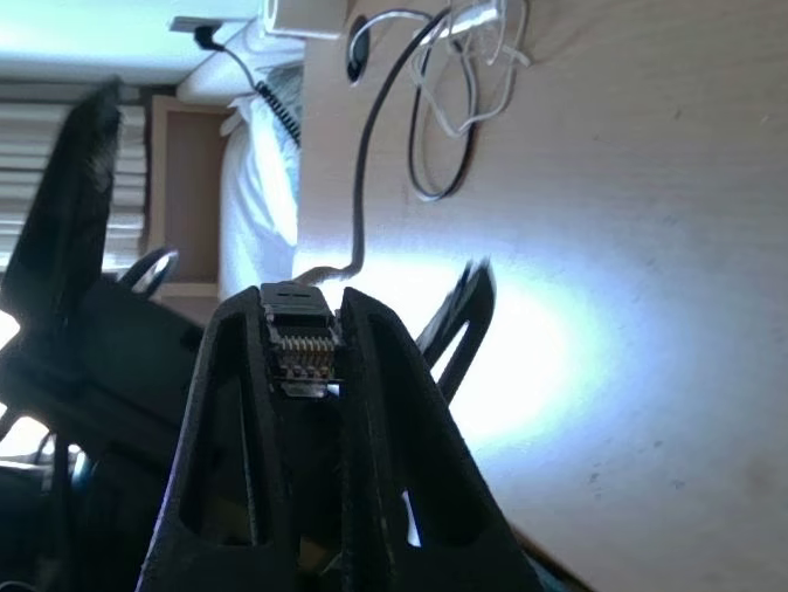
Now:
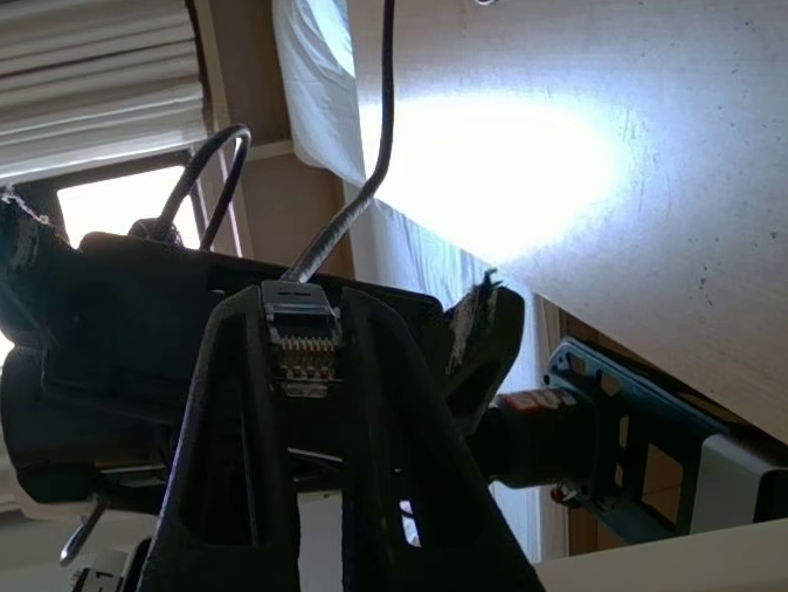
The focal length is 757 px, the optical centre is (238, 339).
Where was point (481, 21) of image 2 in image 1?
[422, 214]
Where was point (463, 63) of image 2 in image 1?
[401, 247]
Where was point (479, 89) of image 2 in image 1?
[413, 272]
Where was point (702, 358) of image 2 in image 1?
[586, 547]
